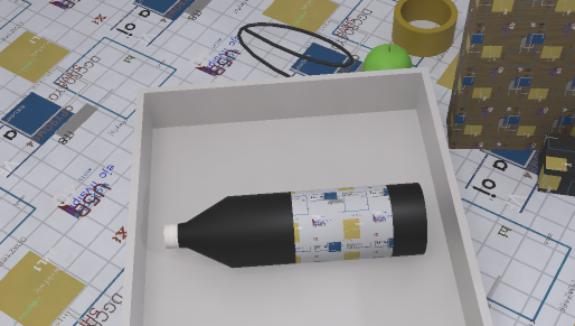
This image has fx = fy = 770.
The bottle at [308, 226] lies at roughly 89.9 centimetres from the camera.
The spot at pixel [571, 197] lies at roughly 101.7 centimetres from the camera.
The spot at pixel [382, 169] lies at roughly 105.2 centimetres from the camera.
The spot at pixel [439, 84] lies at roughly 115.5 centimetres from the camera.
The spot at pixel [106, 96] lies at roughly 116.2 centimetres from the camera.
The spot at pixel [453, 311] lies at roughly 91.2 centimetres from the camera.
